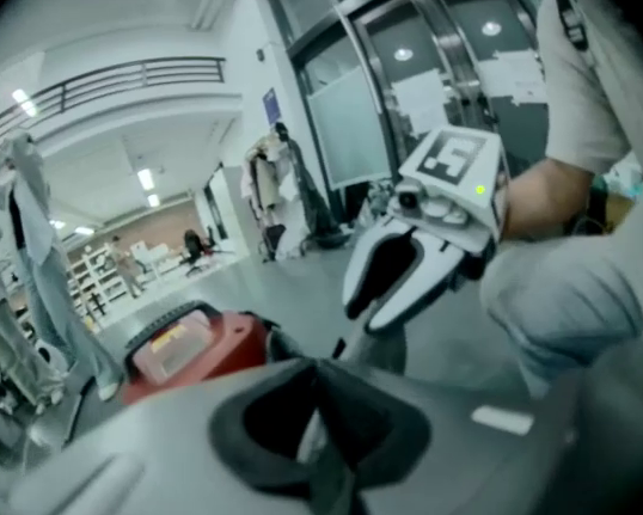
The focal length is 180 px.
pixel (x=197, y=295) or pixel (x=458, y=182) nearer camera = Pixel (x=458, y=182)
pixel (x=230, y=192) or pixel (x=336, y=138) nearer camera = Pixel (x=336, y=138)
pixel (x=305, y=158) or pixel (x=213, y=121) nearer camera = Pixel (x=305, y=158)
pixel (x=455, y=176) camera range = 0.4 feet
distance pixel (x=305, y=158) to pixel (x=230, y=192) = 4.6 feet
